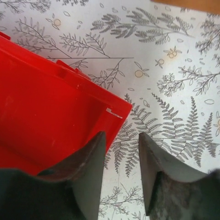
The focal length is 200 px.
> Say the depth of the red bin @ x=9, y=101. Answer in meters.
Roughly 0.229 m.
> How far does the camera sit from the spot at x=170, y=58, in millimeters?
Estimated at 214 mm.
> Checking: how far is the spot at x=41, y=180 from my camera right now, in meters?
It's about 0.041 m away.
